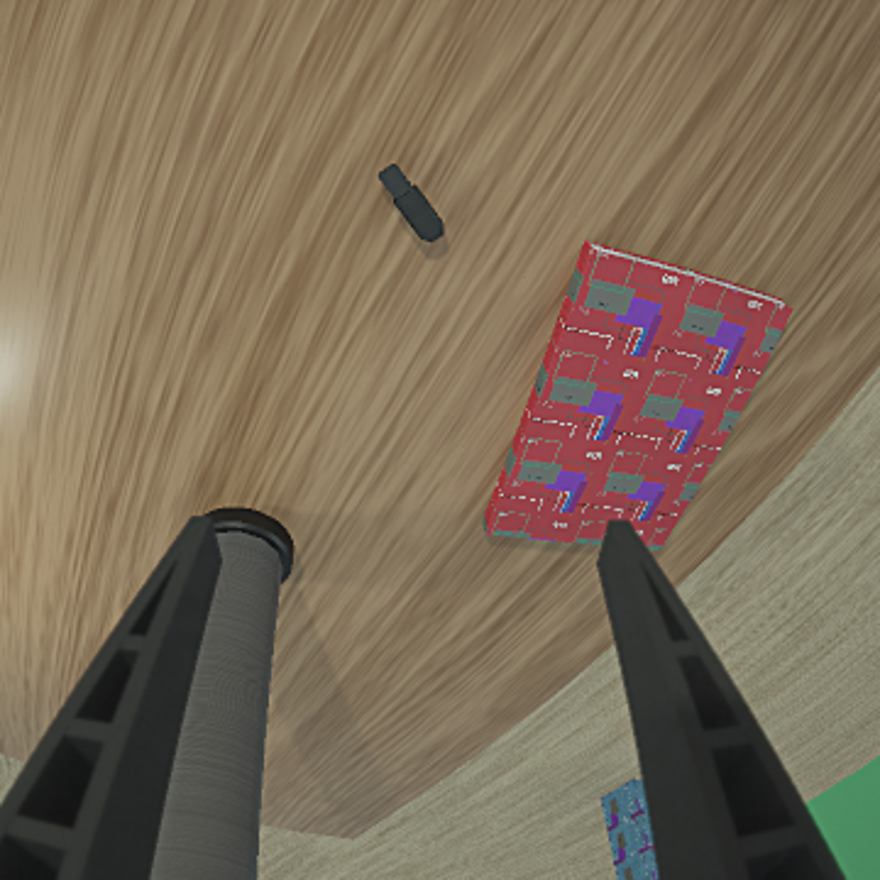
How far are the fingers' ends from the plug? 0.287 m
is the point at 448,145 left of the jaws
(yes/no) no
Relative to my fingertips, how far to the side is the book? right 0.158 m
